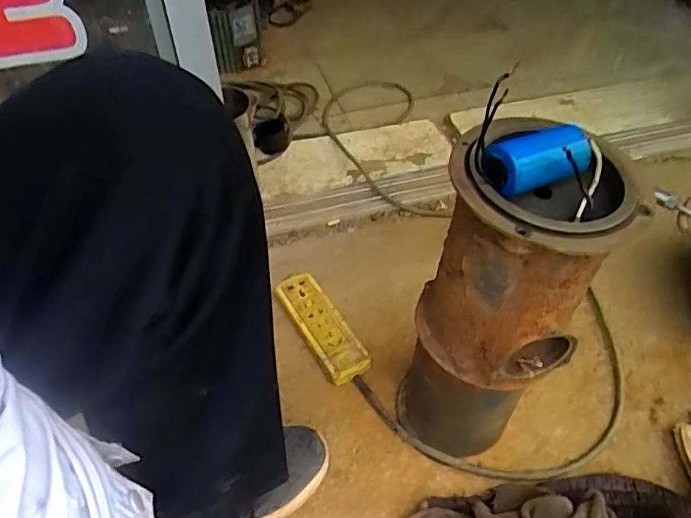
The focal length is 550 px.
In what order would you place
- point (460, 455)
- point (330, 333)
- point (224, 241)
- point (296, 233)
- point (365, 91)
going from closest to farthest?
1. point (224, 241)
2. point (460, 455)
3. point (330, 333)
4. point (296, 233)
5. point (365, 91)

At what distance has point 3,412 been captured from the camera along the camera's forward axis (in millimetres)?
266

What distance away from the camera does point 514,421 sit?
68.2 cm

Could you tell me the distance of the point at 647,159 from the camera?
1.088 metres

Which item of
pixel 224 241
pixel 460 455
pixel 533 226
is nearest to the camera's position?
pixel 224 241

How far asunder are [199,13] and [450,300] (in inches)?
21.24

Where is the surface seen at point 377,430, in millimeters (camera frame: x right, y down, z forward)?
(39, 210, 672)

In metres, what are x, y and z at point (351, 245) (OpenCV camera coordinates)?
(0.010, -0.022, 0.908)

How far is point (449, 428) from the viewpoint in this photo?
0.604 metres

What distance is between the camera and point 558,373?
0.728m

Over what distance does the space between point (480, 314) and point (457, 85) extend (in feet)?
2.373

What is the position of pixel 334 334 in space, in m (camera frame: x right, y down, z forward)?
(-0.015, 0.100, 0.726)

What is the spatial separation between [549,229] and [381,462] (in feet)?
1.286

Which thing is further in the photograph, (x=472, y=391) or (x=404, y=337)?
(x=404, y=337)

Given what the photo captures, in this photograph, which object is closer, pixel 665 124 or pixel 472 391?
pixel 472 391

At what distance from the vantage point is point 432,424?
625 millimetres

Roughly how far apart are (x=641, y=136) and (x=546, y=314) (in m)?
0.841

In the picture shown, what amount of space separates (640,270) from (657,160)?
1.313ft

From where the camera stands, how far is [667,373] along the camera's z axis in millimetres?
733

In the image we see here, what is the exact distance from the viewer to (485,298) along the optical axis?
44.9 cm

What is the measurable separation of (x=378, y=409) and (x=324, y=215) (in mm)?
380

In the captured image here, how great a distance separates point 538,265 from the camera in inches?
15.76

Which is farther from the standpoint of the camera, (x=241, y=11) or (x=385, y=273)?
(x=241, y=11)
